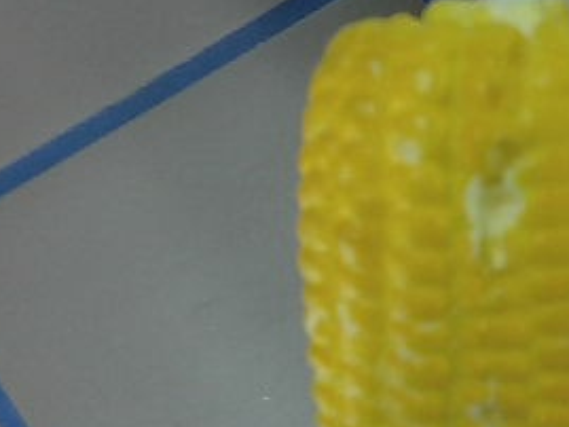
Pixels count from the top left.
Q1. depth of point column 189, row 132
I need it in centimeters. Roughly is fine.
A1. 41 centimeters.

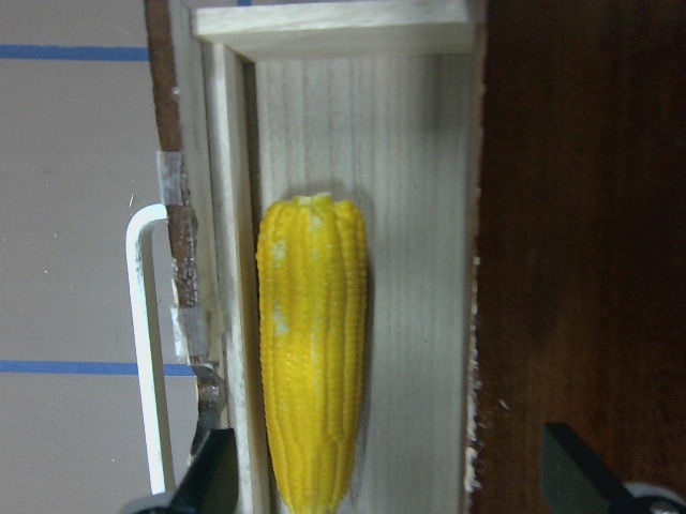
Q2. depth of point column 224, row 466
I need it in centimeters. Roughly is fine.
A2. 13 centimeters.

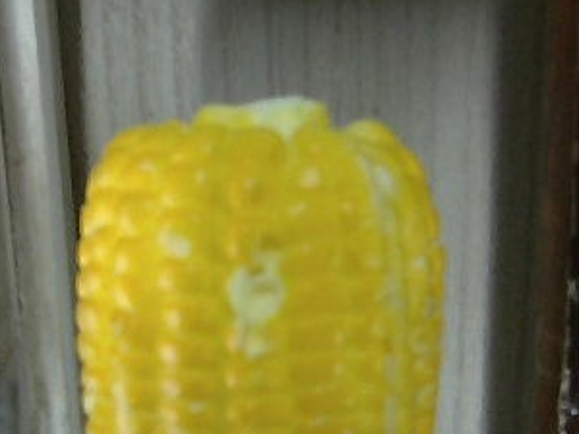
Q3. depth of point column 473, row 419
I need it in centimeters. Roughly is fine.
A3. 26 centimeters.

